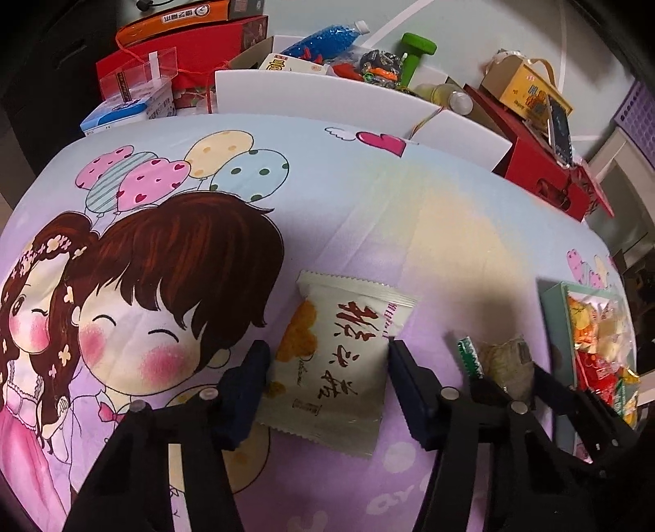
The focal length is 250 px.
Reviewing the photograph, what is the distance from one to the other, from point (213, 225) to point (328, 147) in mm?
122

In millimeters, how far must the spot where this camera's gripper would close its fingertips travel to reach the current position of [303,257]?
53

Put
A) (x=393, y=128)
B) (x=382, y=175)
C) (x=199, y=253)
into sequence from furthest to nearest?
1. (x=393, y=128)
2. (x=382, y=175)
3. (x=199, y=253)

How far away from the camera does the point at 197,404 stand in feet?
0.220

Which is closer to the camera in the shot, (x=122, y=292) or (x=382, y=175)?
(x=122, y=292)

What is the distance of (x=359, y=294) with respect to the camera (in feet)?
0.417

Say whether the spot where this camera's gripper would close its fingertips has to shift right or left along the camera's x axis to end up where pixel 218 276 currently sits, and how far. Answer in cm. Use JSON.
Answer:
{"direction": "left", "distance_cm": 6.0}

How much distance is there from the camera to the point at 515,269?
0.183 metres

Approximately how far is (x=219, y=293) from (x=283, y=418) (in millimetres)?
73

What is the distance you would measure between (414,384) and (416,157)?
22.2 cm

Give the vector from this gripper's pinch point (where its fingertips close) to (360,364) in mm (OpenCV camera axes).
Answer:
(16, 3, -21)

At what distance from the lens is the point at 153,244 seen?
5.18 inches

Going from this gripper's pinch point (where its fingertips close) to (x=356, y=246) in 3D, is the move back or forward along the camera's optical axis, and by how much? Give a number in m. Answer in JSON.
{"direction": "forward", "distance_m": 0.027}

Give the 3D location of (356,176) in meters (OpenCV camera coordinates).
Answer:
(0.024, -0.083, 0.187)

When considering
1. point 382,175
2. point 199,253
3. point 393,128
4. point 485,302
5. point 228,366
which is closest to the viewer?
point 228,366

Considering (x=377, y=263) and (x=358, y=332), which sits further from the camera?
(x=377, y=263)

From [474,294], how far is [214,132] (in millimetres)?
260

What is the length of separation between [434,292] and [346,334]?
0.076m

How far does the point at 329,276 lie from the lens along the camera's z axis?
0.465 ft

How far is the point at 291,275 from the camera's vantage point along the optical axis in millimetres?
141

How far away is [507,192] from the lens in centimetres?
24.5

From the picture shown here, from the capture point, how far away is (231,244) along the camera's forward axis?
0.142 meters

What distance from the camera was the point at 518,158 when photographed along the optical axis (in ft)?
0.942

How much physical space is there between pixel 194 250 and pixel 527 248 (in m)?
0.303

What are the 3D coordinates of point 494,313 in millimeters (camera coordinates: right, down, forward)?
(127, 24, 157)

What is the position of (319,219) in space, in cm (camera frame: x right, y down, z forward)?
(-0.4, -4.0, 16.1)

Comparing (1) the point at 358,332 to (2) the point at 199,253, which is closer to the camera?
(1) the point at 358,332
